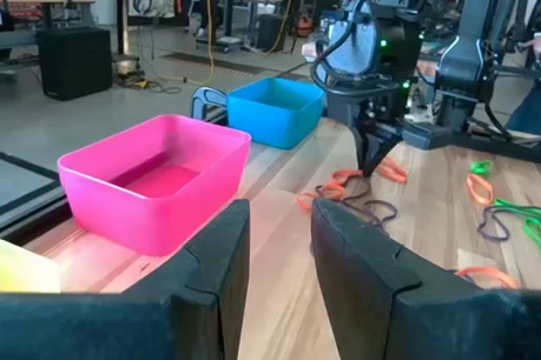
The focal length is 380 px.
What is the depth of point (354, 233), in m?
0.08
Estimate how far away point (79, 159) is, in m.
0.37
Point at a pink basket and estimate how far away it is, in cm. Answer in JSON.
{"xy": [149, 181], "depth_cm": 45.6}
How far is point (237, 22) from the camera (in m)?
5.08
